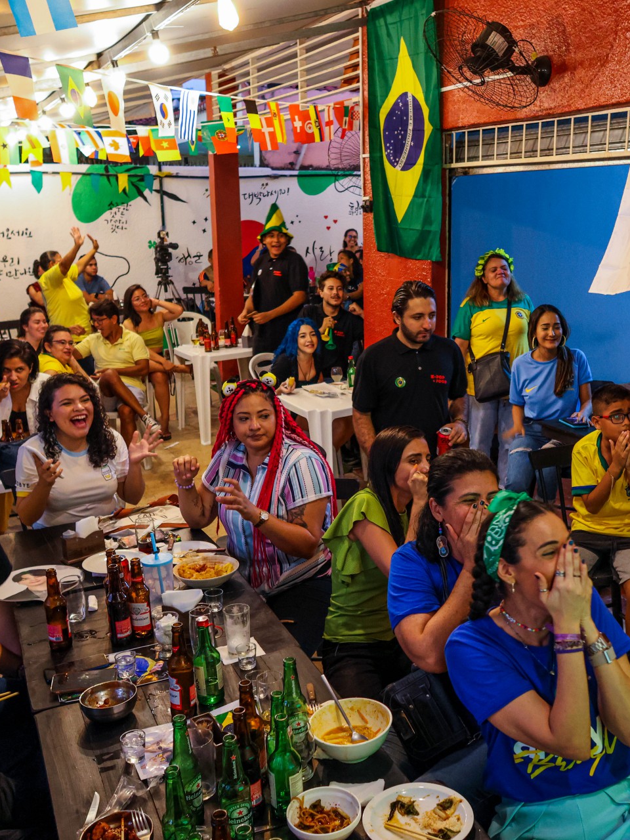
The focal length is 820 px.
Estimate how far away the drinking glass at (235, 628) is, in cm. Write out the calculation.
Edge pixels: (236, 603), (238, 654)
True span ~ 15.8 cm
Apparent span = sqrt((238 - 236)**2 + (654 - 603)**2) = 51 px
Depth = focal length * true span / apparent span = 820 * 15.8 / 51 = 254.0 cm
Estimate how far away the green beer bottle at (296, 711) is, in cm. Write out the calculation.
Edge pixels: (289, 656), (307, 780)
True span ~ 30.6 cm
Apparent span = sqrt((307 - 289)**2 + (780 - 656)**2) = 125 px
Depth = focal length * true span / apparent span = 820 * 30.6 / 125 = 200.7 cm
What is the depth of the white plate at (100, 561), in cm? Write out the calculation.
Edge pixels: (81, 566), (149, 555)
True span ~ 26.9 cm
Apparent span = sqrt((149 - 81)**2 + (566 - 555)**2) = 69 px
Depth = focal length * true span / apparent span = 820 * 26.9 / 69 = 319.7 cm
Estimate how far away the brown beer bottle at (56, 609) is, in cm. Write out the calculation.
Edge pixels: (47, 568), (62, 650)
True span ~ 26.8 cm
Apparent span = sqrt((62 - 47)**2 + (650 - 568)**2) = 83 px
Depth = focal length * true span / apparent span = 820 * 26.8 / 83 = 264.8 cm
